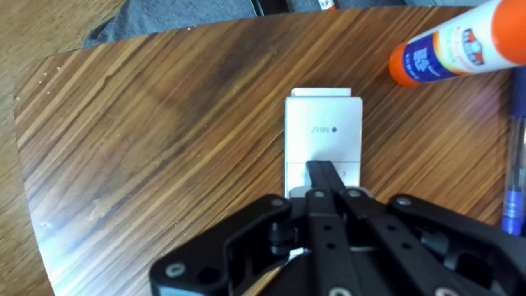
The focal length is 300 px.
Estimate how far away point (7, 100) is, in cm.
109.4
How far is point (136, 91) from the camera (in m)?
0.178
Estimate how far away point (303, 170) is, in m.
0.172
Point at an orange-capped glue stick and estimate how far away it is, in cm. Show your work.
Pixel: (475, 44)
Endpoints: (454, 17), (464, 74)
Size in pixels = √((464 - 454)² + (74 - 17)²) = 58 px
Real size ≈ 2.4 cm
Depth = focal length × real size / size in pixels = 300 × 2.4 / 58 = 12.4 cm
